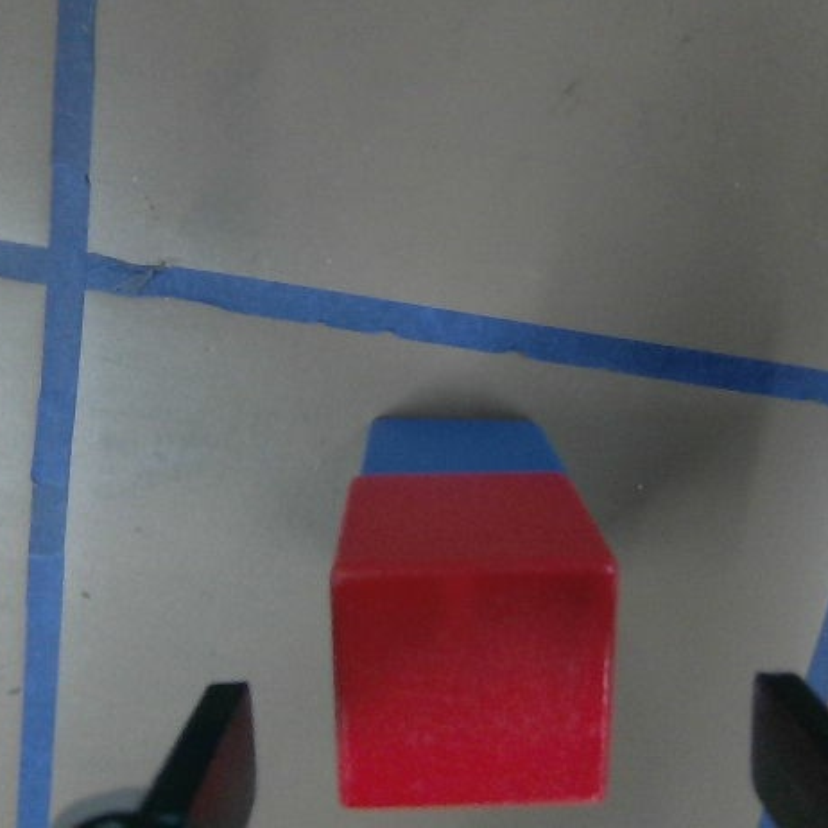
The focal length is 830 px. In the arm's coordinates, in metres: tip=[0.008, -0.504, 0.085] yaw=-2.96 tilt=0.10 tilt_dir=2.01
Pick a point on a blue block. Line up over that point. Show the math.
Blue block: at (457, 443)
Spot straight below the gripper: (498, 703)
Gap right in the picture ~ -0.004 m
Gap up in the picture ~ 0.036 m
Picture right, in the arm's axes = (cos(yaw), sin(yaw)) = (cos(-2.96), sin(-2.96)) = (-0.984, -0.181)
Picture up, in the arm's axes = (-sin(yaw), cos(yaw)) = (0.181, -0.984)
Move = gap right * picture right + gap up * picture up = -0.004 * (-0.984, -0.181) + 0.036 * (0.181, -0.984) = (0.010, -0.035) m
Goal = tip + move = (0.008, -0.504) + (0.010, -0.035) = (0.018, -0.539) m
Length of the move = sqrt(0.010**2 + (-0.035)**2) = 0.036 m
Lined up already (within 0.02 m)? 0.036 >= 0.02, so no
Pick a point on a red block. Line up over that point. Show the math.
Red block: at (472, 640)
Spot straight below the gripper: (498, 703)
Gap right in the picture ~ -0.006 m
Gap up in the picture ~ 0.019 m
Picture right, in the arm's axes = (cos(yaw), sin(yaw)) = (cos(-2.96), sin(-2.96)) = (-0.984, -0.181)
Picture up, in the arm's axes = (-sin(yaw), cos(yaw)) = (0.181, -0.984)
Move = gap right * picture right + gap up * picture up = -0.006 * (-0.984, -0.181) + 0.019 * (0.181, -0.984) = (0.009, -0.018) m
Goal = tip + move = (0.008, -0.504) + (0.009, -0.018) = (0.017, -0.522) m
Length of the move = sqrt(0.009**2 + (-0.018)**2) = 0.02012 m
Lined up already (within 0.02 m)? 0.02012 >= 0.02, so no
